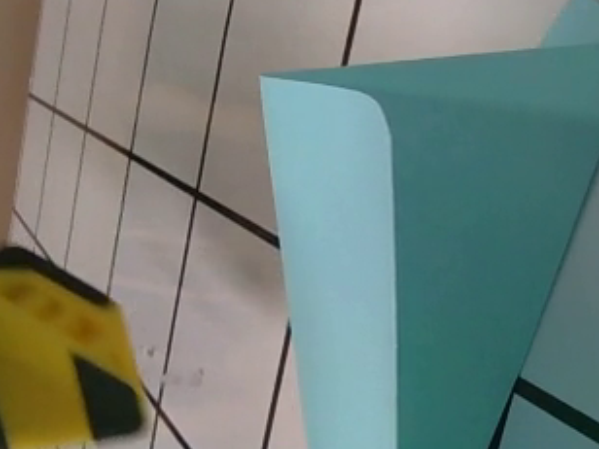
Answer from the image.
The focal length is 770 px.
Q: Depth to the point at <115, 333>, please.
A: 21.5 cm.
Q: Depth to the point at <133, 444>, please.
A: 38.1 cm.
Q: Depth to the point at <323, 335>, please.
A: 15.3 cm.
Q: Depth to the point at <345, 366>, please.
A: 15.0 cm.
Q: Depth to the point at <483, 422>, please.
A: 16.4 cm.
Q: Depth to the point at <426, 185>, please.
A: 12.6 cm.
